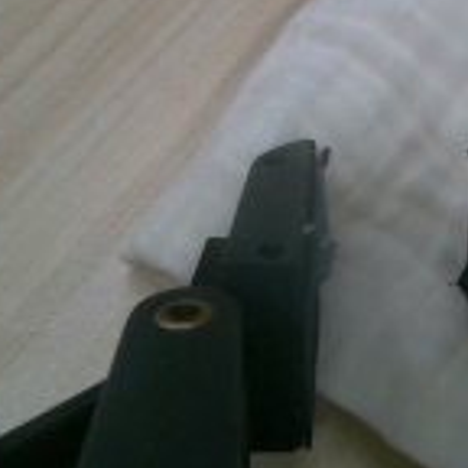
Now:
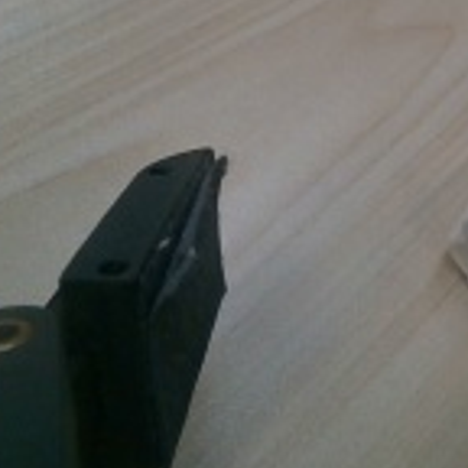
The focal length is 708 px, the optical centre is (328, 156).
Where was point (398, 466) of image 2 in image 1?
hidden
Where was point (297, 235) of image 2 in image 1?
out of view
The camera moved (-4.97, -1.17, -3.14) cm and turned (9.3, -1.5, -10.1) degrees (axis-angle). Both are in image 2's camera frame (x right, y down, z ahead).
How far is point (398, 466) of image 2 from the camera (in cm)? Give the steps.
Match in image 1: hidden, so can't triangulate
Estimated depth ≈ 13.0 cm
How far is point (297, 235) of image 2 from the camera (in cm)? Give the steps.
Match in image 1: out of view, so can't triangulate
Estimated depth ≈ 15.0 cm
